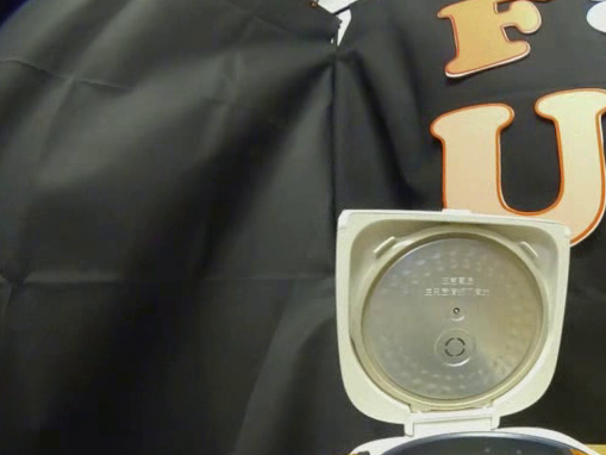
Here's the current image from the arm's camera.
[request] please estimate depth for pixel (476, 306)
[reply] 32.2 cm
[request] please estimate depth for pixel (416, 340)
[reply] 33.4 cm
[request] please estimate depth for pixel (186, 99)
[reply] 66.5 cm
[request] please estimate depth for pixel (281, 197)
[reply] 77.2 cm
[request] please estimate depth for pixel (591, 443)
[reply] 38.0 cm
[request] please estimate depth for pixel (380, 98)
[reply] 83.2 cm
